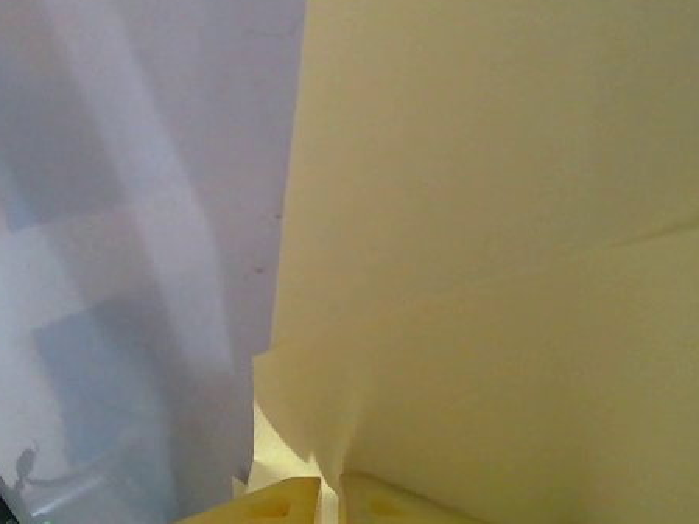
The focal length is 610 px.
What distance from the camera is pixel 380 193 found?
0.067m

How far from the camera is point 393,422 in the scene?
0.078m

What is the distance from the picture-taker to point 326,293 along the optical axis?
7.9 centimetres

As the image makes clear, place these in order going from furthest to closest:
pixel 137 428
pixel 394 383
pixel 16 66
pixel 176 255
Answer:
pixel 137 428 > pixel 16 66 > pixel 176 255 > pixel 394 383

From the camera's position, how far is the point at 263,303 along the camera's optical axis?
9.1 cm

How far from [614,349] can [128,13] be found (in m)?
0.081

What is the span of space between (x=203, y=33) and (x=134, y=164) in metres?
0.034

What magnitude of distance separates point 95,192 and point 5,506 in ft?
1.404

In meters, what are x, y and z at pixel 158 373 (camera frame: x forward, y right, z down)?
(0.131, -0.042, 0.024)

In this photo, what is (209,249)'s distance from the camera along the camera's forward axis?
0.098 meters

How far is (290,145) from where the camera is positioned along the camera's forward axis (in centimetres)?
7.5

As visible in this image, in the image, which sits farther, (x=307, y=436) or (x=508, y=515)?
(x=307, y=436)

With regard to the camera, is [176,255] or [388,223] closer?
[388,223]

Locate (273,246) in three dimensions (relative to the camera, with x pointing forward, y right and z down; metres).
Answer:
(0.085, -0.011, -0.002)

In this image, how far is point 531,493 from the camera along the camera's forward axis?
66 mm

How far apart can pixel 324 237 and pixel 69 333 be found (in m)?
0.124

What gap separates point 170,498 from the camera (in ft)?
0.523

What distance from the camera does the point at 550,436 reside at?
0.061 metres

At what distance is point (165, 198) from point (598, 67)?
74 mm

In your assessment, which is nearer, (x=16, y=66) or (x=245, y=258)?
(x=245, y=258)

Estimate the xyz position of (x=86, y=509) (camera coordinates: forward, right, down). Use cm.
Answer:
(24.5, -11.0, 10.3)

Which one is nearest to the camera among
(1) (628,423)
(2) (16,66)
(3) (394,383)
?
(1) (628,423)
